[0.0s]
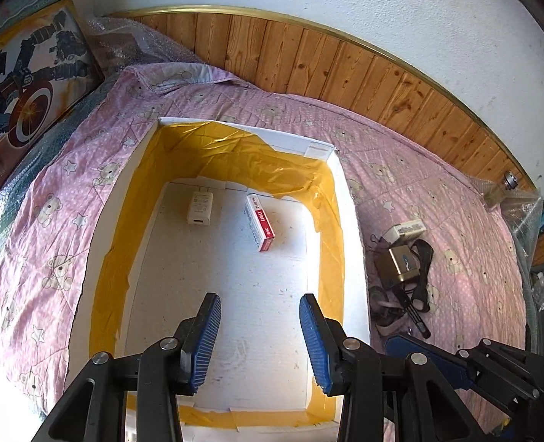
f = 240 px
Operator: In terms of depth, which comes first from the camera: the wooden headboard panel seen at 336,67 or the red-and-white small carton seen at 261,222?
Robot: The red-and-white small carton.
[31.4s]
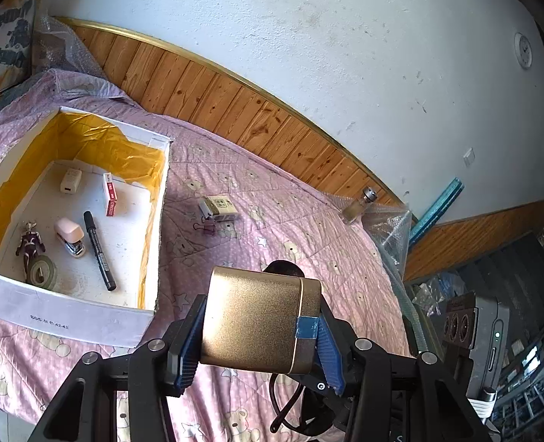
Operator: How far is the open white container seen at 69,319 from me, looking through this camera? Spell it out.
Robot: Fourteen centimetres.
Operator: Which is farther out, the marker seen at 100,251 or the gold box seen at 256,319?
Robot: The marker.
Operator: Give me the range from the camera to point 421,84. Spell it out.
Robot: Sixty-six centimetres.
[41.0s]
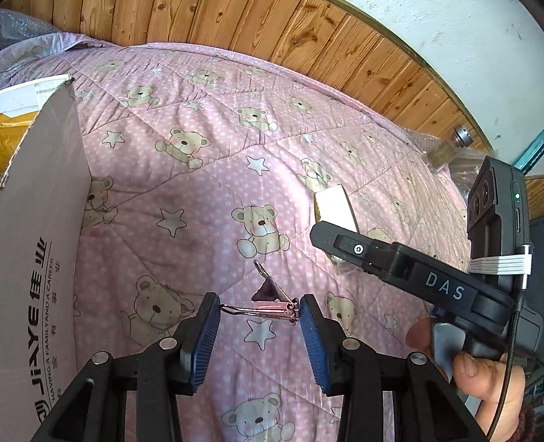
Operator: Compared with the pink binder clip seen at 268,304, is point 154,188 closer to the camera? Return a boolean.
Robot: False
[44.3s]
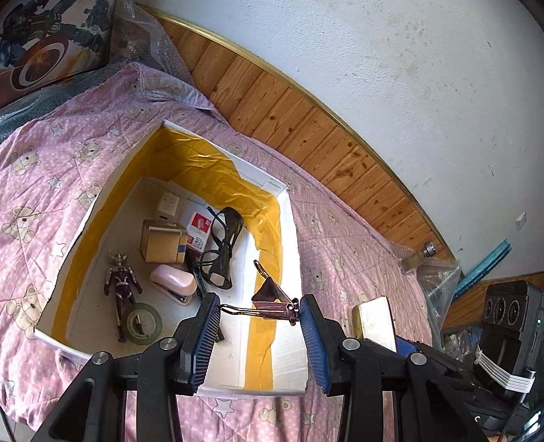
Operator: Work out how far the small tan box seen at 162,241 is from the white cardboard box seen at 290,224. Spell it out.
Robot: Seventeen centimetres.
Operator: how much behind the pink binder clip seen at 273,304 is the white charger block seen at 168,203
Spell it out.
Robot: Twenty-one centimetres.
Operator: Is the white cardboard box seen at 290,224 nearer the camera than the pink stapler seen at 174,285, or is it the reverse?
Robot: The pink stapler.
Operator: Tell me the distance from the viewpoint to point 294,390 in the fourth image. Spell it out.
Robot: Seventeen centimetres.
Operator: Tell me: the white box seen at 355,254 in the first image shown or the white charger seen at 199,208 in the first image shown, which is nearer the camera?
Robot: The white box.
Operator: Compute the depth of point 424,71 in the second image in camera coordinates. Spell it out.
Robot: Sixty-two centimetres.
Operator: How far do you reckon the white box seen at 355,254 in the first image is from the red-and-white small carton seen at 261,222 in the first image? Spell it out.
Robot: Thirteen centimetres.
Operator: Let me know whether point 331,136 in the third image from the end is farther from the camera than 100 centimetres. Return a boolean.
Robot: False
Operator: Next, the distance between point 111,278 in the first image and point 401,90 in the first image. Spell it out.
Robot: Seventy-three centimetres.
